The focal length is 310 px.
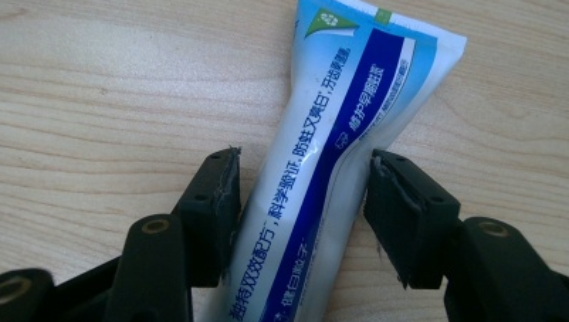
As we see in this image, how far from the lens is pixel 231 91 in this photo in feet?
0.38

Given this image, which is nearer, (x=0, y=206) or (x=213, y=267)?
(x=213, y=267)

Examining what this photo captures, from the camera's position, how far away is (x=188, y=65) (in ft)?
0.38

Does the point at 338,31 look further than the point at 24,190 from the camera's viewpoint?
No

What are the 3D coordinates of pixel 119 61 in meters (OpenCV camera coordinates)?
(-0.061, -0.037, 0.112)

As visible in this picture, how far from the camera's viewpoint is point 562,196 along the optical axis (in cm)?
12.1

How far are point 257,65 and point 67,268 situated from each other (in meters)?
0.10

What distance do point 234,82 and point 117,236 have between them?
6.8 centimetres

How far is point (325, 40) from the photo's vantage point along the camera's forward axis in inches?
3.24

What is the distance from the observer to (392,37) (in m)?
0.10

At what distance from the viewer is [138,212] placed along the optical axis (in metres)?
0.11

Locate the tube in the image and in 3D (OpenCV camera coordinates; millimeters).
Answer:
[319,135], at (9, -6, 79)

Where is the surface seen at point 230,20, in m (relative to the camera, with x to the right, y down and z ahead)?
(-0.021, -0.054, 0.118)

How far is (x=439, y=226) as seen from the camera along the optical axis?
0.07 m

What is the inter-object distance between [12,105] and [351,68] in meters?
0.12

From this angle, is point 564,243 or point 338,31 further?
point 564,243

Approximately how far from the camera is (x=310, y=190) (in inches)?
3.06

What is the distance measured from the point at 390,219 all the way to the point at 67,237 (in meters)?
0.10
